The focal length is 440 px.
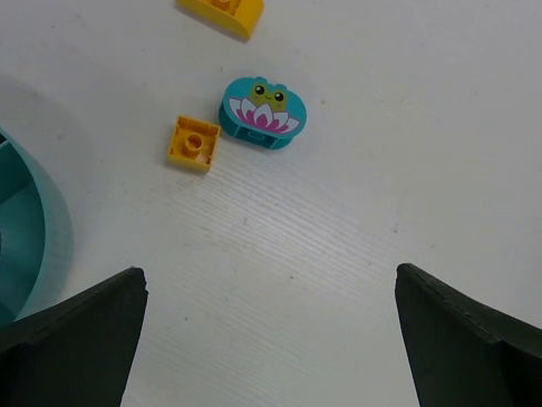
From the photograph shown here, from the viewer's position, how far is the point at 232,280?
0.332 meters

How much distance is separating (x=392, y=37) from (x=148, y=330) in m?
0.321

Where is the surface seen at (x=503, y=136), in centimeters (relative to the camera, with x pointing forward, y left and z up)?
(41.1, -22.1, 6.4)

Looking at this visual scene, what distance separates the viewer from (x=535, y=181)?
0.413 m

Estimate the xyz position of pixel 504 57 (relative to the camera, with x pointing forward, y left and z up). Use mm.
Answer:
(425, -228, 143)

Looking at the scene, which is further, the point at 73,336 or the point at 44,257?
the point at 44,257

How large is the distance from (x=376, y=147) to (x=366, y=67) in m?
0.072

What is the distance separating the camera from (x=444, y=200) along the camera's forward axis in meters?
0.386

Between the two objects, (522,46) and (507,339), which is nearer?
(507,339)

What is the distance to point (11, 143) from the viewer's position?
221 millimetres

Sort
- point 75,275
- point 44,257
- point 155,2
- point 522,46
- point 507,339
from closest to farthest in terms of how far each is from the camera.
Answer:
point 507,339, point 44,257, point 75,275, point 155,2, point 522,46

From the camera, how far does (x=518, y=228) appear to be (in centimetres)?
40.1

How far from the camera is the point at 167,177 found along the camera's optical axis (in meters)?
0.332

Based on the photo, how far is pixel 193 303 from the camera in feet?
1.060

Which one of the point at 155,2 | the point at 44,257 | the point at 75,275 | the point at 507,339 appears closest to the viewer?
the point at 507,339

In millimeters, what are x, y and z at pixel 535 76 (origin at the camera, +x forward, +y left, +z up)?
(431, -264, 127)

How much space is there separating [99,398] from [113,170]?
0.775 ft

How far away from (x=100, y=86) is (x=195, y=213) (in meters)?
0.116

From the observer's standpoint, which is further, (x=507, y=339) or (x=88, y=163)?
(x=88, y=163)

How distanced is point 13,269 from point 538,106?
0.473m

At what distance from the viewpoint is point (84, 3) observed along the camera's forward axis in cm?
33.7

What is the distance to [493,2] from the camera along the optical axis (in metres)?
0.431

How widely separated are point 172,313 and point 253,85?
0.579 ft
